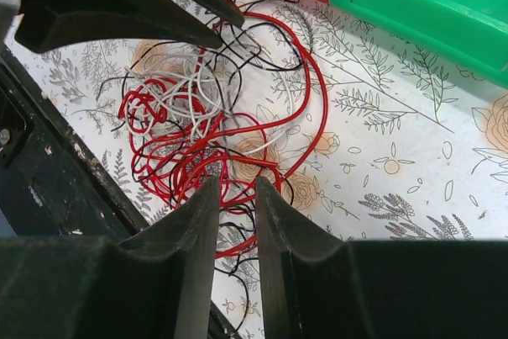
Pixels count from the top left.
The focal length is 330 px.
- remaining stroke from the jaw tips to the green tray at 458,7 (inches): 3.1
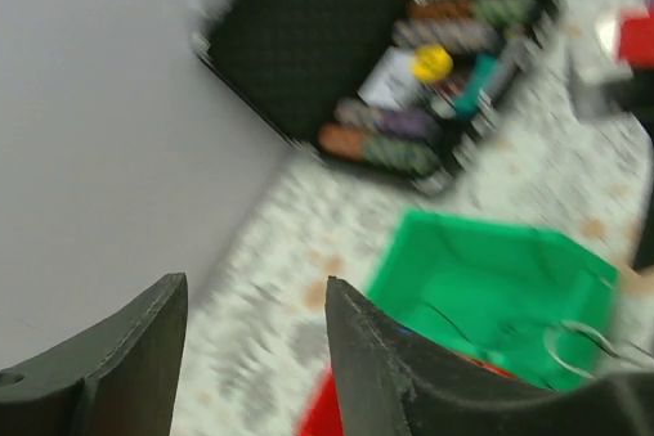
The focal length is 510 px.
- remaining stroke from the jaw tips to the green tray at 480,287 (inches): 7.5
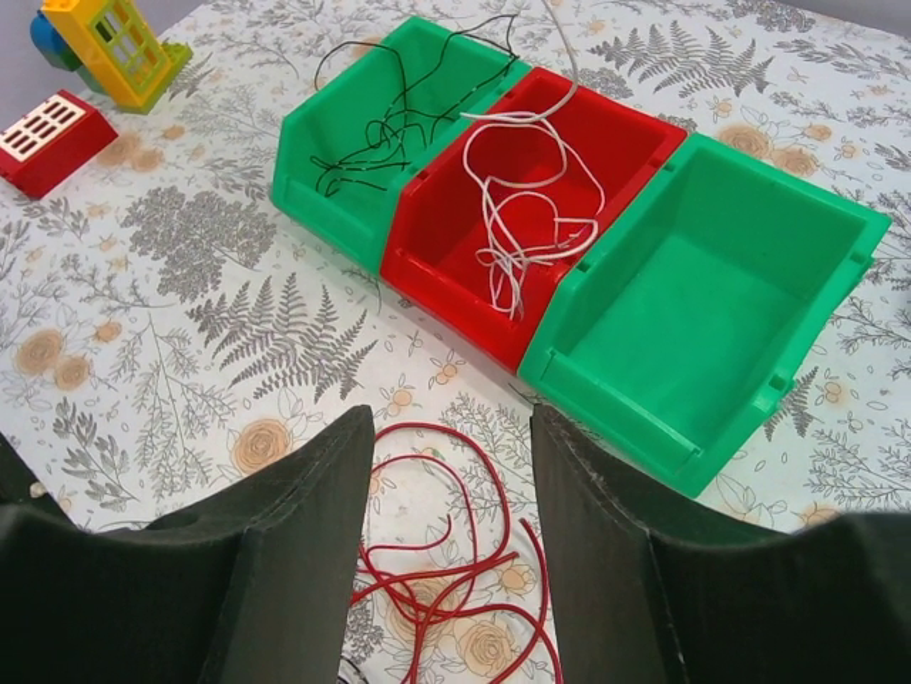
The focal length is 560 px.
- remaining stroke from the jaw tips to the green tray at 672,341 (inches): 6.2
